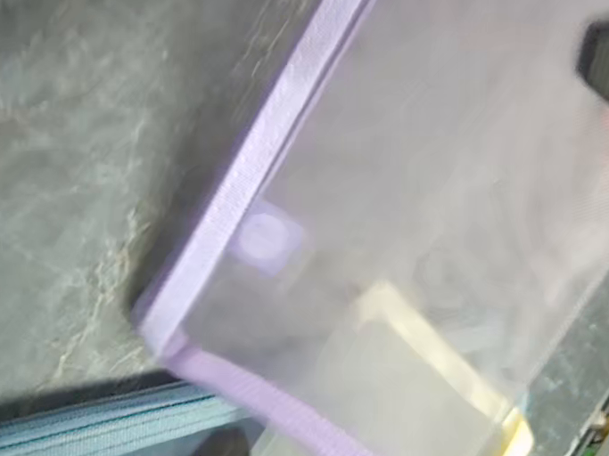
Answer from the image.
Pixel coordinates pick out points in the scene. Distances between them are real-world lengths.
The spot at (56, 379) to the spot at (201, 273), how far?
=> 0.054 m
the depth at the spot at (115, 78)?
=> 0.212 m
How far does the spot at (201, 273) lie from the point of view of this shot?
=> 0.201 m
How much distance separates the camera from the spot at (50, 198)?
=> 0.208 m
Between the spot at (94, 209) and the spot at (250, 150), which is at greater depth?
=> The spot at (94, 209)
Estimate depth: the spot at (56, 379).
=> 0.216 m
